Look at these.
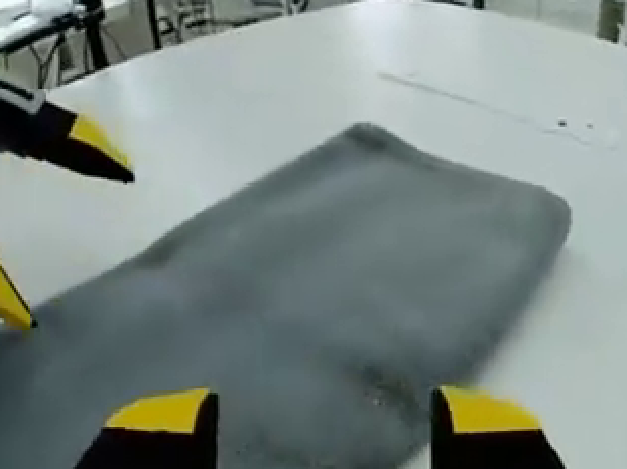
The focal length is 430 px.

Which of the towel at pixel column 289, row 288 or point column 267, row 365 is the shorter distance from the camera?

point column 267, row 365

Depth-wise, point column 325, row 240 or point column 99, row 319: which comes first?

point column 99, row 319

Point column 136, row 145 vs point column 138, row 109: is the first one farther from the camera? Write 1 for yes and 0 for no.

0

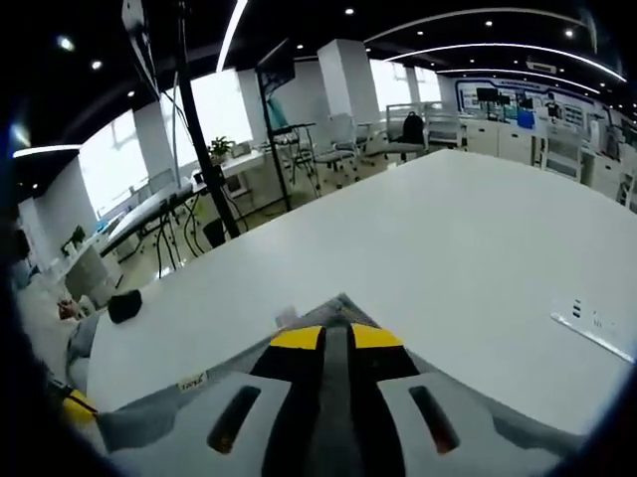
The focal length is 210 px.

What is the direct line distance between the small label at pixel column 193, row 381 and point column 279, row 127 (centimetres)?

160.2 centimetres

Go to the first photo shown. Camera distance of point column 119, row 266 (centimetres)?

23.9 centimetres

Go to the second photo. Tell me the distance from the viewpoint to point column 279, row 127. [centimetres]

141.6 centimetres

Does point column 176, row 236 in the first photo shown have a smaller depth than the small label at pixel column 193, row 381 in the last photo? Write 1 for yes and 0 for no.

0

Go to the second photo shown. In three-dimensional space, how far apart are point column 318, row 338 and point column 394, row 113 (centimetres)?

287.3 centimetres

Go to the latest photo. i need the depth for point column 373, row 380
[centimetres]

5.9 centimetres

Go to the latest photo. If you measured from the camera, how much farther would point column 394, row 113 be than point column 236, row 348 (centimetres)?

216.5 centimetres

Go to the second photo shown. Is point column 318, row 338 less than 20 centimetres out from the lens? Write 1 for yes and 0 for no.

1

